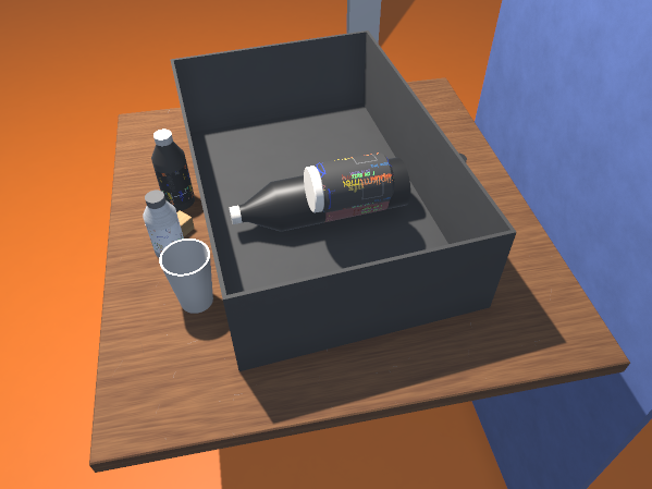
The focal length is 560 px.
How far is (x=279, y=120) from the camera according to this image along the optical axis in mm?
1228

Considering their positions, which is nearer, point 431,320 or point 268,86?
point 431,320

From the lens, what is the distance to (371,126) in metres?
1.211

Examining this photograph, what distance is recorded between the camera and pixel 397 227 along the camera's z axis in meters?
1.005

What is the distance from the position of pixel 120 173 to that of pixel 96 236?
131.2cm

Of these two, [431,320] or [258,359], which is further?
[431,320]

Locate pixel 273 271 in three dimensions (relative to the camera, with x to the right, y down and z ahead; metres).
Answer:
(-0.087, 0.045, 0.935)

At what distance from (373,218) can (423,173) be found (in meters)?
0.120

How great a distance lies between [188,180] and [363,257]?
34.4cm

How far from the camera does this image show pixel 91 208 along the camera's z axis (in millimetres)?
2420

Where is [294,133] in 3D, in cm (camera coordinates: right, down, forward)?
(-6.7, -23.5, 119.6)

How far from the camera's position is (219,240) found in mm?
984

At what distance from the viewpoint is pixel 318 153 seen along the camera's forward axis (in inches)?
45.29

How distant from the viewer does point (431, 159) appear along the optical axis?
3.187 feet

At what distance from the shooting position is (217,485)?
162.5 cm

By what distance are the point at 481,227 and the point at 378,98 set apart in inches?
17.37

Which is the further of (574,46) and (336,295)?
(574,46)

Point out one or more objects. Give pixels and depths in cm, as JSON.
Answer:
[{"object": "jar", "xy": [348, 183], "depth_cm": 87.4}, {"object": "bottle", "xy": [172, 171], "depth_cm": 97.2}, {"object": "cup", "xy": [193, 283], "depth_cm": 81.8}]
